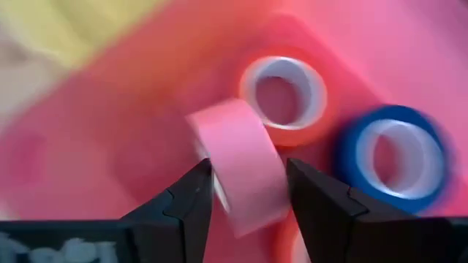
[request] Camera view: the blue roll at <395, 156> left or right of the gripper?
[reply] right
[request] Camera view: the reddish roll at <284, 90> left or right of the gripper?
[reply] right
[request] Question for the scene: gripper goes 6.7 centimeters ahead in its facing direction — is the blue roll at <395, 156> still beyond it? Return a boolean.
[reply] false
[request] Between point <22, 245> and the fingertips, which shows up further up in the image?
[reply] the fingertips
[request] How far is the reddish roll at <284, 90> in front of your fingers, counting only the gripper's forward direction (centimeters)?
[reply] 6.3 centimeters
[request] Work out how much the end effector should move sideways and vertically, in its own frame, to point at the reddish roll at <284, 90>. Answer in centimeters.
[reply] right: 2.4 centimeters; up: 2.5 centimeters
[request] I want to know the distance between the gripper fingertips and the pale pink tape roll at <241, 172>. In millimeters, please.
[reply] 9 millimeters
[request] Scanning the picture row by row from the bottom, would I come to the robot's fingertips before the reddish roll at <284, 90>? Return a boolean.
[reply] true
